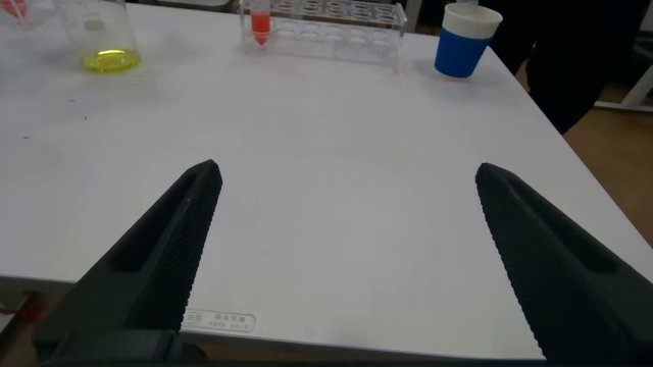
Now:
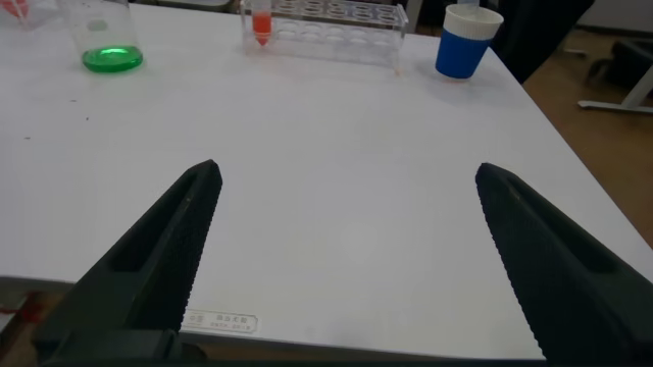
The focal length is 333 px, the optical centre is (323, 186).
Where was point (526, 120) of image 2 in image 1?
[526, 119]
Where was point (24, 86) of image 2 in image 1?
[23, 86]
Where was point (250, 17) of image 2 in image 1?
[249, 17]
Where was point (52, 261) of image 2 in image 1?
[50, 261]
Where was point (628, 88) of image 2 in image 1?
[628, 87]
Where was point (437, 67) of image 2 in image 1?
[436, 66]
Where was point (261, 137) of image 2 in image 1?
[260, 136]
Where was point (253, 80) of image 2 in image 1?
[252, 79]
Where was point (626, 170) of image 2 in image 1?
[627, 169]
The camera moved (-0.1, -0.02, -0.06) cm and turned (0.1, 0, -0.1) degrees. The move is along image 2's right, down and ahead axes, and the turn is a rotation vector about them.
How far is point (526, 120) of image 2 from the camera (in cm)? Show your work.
Same point in image 1: (526, 119)
Lens distortion: small
With the camera's turn undone = (526, 119) rotated by (-0.1, 0, 0.1) degrees = (526, 120)
Shift in x = 526 - 526 = 0 px, too small to triangulate
Depth ≈ 44.3 cm
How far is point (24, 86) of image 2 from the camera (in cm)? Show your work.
Same point in image 1: (23, 86)
Lens distortion: small
With the camera's turn undone = (23, 86) rotated by (-0.1, 0, 0.1) degrees = (23, 86)
Shift in x = 23 - 24 = -1 px, too small to triangulate
Depth ≈ 39.6 cm
